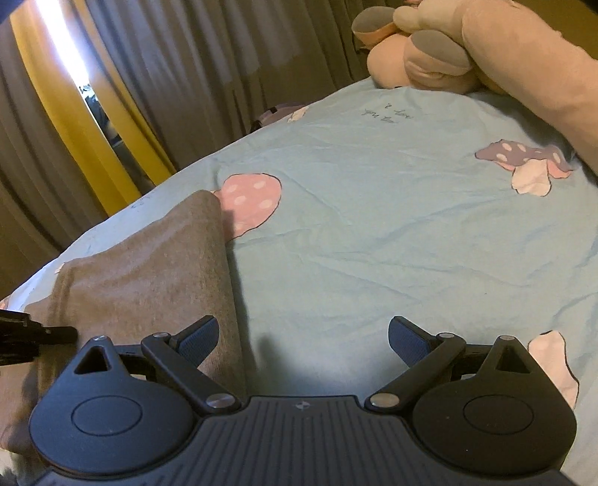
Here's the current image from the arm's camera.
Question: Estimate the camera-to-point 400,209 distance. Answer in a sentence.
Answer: Point 400,209 lies at roughly 10 inches from the camera.

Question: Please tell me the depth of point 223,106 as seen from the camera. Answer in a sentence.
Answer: Point 223,106 is at a depth of 42 inches.

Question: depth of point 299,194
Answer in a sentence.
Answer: The camera sees point 299,194 at a depth of 12 inches.

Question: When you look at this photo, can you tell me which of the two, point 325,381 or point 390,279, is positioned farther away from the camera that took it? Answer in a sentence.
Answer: Comparing how far point 325,381 and point 390,279 are from the camera, the farther is point 390,279.

